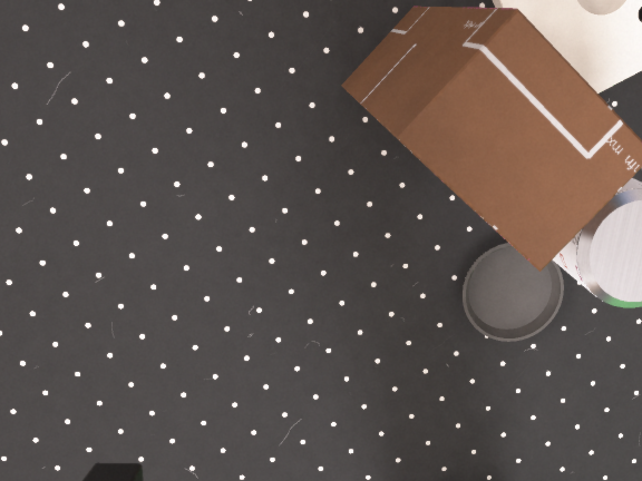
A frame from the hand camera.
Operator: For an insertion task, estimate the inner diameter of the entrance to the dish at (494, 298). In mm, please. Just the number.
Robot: 56
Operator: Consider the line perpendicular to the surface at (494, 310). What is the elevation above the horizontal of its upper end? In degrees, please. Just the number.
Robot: 90
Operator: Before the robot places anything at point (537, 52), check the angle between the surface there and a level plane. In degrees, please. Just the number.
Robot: 0
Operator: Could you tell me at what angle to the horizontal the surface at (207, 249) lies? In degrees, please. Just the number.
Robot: 0
